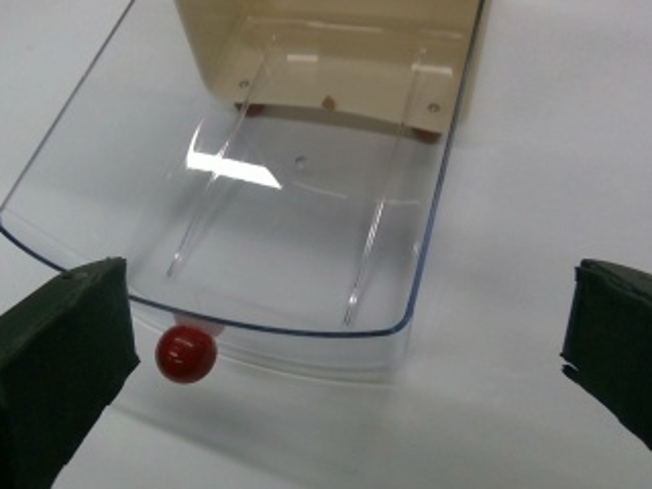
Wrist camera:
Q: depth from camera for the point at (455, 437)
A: Roughly 0.140 m.
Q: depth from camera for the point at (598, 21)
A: Roughly 0.253 m.
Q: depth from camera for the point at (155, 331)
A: Roughly 0.169 m.
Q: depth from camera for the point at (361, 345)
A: Roughly 0.159 m.
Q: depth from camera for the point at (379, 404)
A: Roughly 0.147 m.
